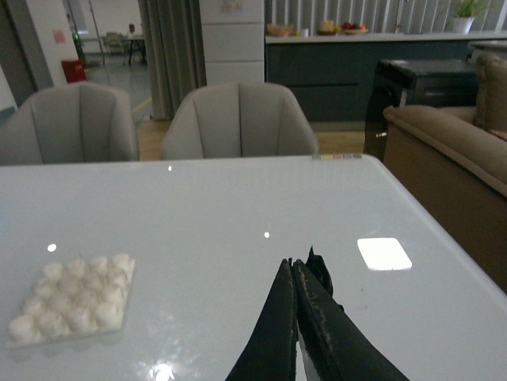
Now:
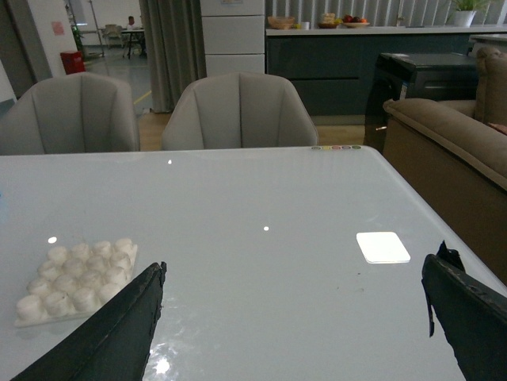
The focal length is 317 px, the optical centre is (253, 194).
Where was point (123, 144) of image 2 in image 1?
[121, 153]
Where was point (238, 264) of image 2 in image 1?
[237, 280]
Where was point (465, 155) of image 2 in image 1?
[467, 162]
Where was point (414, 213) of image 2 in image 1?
[417, 225]
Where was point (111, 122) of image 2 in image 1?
[110, 132]
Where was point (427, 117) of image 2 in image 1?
[428, 124]
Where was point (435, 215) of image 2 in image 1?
[438, 227]
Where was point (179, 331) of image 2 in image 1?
[177, 352]
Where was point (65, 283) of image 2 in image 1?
[59, 302]
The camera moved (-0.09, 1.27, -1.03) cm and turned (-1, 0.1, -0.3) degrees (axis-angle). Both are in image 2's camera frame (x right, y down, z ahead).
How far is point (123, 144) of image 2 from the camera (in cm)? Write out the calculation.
Match in image 1: (121, 153)
Lens distortion: small
Without the rotation = (121, 153) rotated by (1, -0.1, 0.3) degrees = (120, 147)
Parallax in x = 120 − 123 = -3 px, too small to triangulate
Depth ≈ 98.1 cm
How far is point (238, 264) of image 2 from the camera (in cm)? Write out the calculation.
Match in image 1: (237, 280)
Lens distortion: small
Without the rotation = (237, 280) rotated by (1, -0.1, 0.3) degrees = (236, 274)
Parallax in y = 274 − 264 = 10 px
Pixels from centre = 274 − 194 = 80 px
Depth = (focal length × move down − pixels from centre × move ahead) / parallax = (317 × 1.27 − 80 × (-1.03)) / 10 = (402.59 − (-82.4)) / 10 = 484.99 / 10 = 48.5 cm
